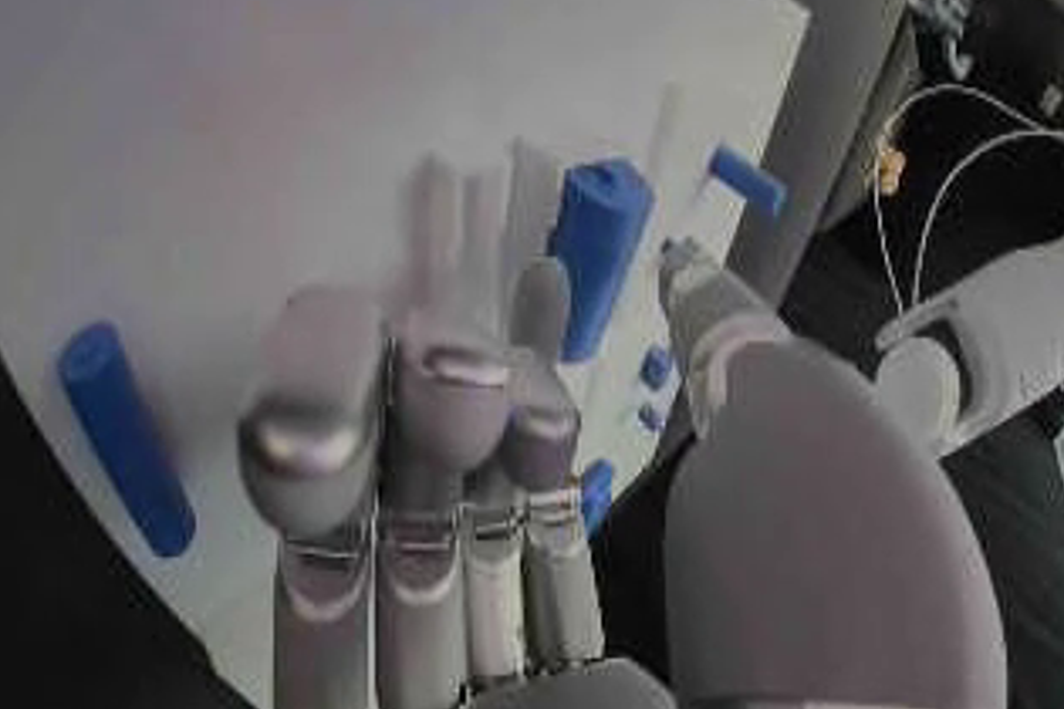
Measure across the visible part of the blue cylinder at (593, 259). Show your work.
True span: about 2.8 cm
Opposite edges: (549, 244), (625, 271)
Span in the image = sqrt((625 - 549)^2 + (271 - 244)^2) = 81 px
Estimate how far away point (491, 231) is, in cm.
13.8
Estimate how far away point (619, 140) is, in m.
0.171
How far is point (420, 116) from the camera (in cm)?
10.5
